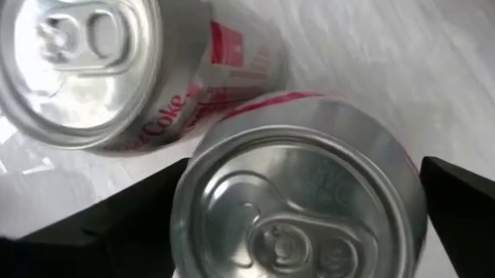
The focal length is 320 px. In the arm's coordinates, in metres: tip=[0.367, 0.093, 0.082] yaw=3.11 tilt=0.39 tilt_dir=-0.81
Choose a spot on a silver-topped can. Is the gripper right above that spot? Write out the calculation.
Silver-topped can: at (299, 218)
Going straight down, the gripper lands at: (311, 174)
Error right in the image ≈ 0.004 m
Error up in the image ≈ 0.000 m
Image right, in the arm's axes = (cos(yaw), sin(yaw)) = (cos(3.11), sin(3.11)) = (-1.000, 0.032)
Image up, in the arm's axes = (-sin(yaw), cos(yaw)) = (-0.032, -1.000)
Move = error right × image right + error up × image up = 0.004 × (-1.000, 0.032) + 0.000 × (-0.032, -1.000) = (-0.004, 0.000) m
New position = tip + move = (0.367, 0.093) + (-0.004, 0.000) = (0.363, 0.093) m
Length of the move = √((-0.004)² + 0.000²) = 0.004 m
Lined up (within 0.02 m)? 0.004 < 0.02, so yes
